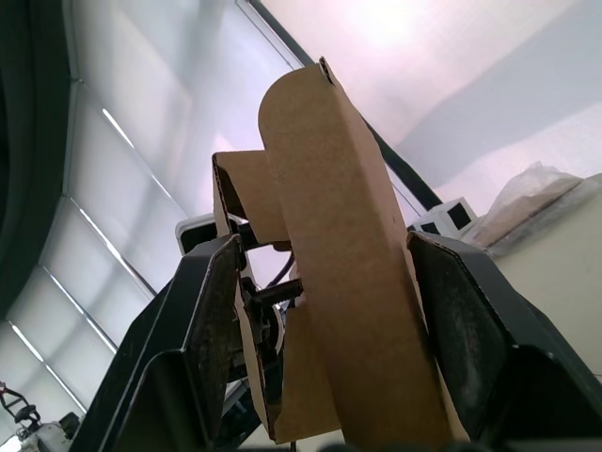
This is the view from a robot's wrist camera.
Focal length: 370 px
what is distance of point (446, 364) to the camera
About 0.077 metres from the camera.
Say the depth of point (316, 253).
That's 0.089 metres.
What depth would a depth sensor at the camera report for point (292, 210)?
The depth is 0.092 metres.
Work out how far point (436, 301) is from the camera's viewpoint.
Close to 0.081 metres.
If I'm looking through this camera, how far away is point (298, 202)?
0.093 metres from the camera.
